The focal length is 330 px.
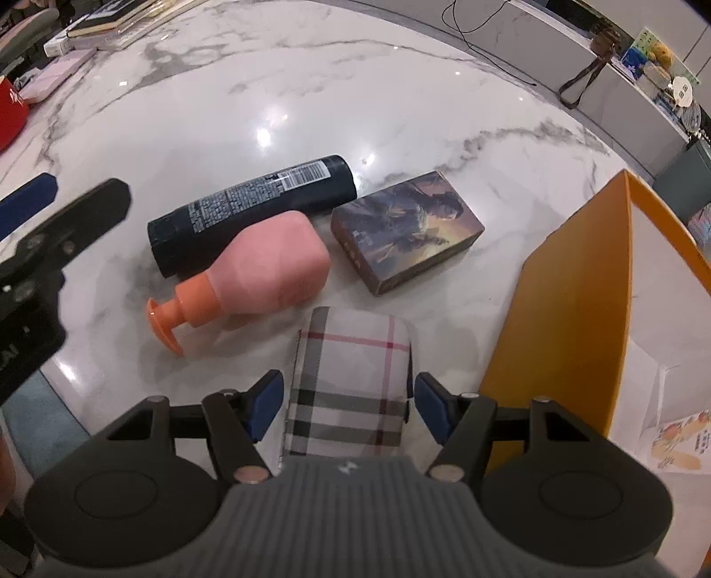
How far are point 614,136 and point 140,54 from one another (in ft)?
5.684

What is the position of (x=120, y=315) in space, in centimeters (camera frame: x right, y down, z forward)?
(-14.9, 1.1, 18.0)

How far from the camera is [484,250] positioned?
227 millimetres

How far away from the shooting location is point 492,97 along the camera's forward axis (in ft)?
1.004

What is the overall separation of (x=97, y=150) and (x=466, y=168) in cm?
34.0

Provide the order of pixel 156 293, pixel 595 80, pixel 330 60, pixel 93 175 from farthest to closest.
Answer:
pixel 595 80, pixel 330 60, pixel 93 175, pixel 156 293

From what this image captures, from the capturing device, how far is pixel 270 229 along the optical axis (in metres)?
0.167

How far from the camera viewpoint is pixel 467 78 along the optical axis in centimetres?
31.3

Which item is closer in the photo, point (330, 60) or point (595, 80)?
point (330, 60)

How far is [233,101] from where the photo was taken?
10.09 inches

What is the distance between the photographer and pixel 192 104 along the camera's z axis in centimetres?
25.2

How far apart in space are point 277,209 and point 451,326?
0.420 ft

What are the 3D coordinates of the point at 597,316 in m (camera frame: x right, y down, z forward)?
(0.099, 0.007, 0.107)

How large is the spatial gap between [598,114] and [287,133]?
61.32 inches

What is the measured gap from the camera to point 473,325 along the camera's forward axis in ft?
0.674

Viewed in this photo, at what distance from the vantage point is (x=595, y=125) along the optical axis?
3.444ft

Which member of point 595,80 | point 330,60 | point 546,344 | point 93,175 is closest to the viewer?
point 546,344

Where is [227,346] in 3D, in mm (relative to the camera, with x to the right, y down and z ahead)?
(-71, 27, 184)

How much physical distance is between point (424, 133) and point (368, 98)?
6.4 centimetres

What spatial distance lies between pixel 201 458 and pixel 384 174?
22.7cm

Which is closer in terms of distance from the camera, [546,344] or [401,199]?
[546,344]

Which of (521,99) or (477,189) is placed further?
(521,99)

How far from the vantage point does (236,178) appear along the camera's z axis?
0.225 meters
